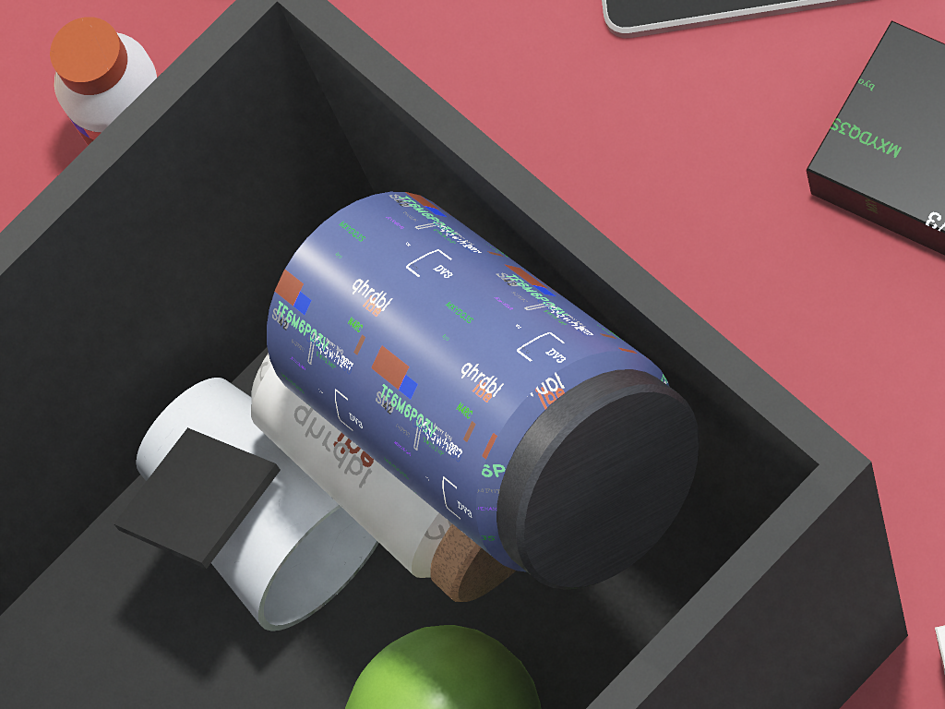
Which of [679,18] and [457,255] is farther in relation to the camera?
[679,18]

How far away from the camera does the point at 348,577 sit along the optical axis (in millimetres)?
1453

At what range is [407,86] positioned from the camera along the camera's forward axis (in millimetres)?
1288

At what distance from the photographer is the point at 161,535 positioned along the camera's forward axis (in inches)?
54.53

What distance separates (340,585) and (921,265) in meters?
0.276

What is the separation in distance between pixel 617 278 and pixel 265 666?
0.290 meters

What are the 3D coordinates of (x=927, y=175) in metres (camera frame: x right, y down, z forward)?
(0.188, -0.074, 1.448)

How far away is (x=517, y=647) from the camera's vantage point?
1.433 meters

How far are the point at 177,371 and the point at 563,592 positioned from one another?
0.183m

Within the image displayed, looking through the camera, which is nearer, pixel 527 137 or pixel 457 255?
pixel 457 255

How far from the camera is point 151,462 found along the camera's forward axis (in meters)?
1.430

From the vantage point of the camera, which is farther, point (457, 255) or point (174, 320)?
point (174, 320)

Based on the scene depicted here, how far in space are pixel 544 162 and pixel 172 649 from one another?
10.34 inches

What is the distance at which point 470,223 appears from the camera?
136.3cm

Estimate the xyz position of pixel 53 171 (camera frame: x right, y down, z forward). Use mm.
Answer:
(-185, -81, 1549)

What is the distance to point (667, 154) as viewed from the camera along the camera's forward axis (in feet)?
4.926

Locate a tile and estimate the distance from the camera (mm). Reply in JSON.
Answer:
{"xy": [197, 498], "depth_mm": 1390}

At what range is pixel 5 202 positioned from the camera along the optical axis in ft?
5.080
